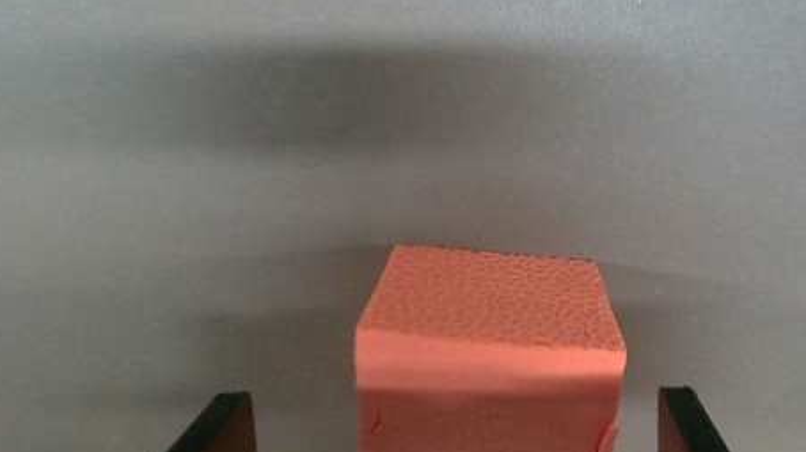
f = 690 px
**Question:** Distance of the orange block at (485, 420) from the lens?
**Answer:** 156 mm

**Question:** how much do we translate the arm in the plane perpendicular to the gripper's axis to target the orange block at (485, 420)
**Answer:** right by 7 mm and down by 0 mm

